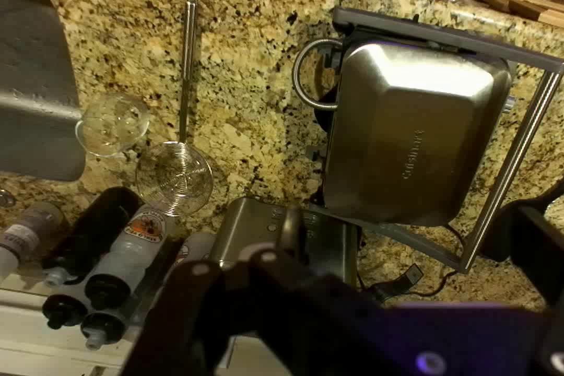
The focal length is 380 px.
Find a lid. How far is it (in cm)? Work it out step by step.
Pixel: (107, 290)
Edge pixels: (108, 274), (108, 308)
Size in the image = 308 - 274 = 34 px
Actual size ~ 5.4 cm
Distance = focal length * actual size / size in the image = 380 * 5.4 / 34 = 60.4 cm
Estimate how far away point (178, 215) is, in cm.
79.9
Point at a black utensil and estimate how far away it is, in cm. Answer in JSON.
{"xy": [495, 249], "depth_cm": 81.2}
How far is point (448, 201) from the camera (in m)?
0.588
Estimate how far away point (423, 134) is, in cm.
51.8
